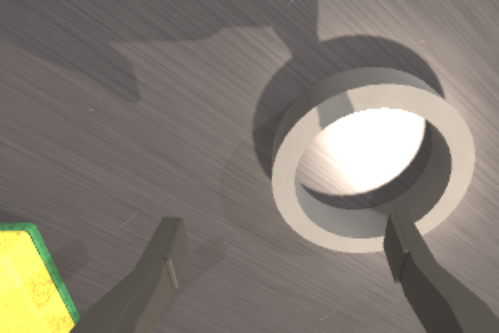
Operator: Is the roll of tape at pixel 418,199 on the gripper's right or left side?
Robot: right
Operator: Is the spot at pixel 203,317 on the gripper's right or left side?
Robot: left
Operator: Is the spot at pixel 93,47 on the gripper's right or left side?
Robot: left
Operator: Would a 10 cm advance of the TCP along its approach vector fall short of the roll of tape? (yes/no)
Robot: No
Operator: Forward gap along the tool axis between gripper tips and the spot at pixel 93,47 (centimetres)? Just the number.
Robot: 6.4
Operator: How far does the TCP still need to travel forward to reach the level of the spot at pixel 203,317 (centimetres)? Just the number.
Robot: 5.8
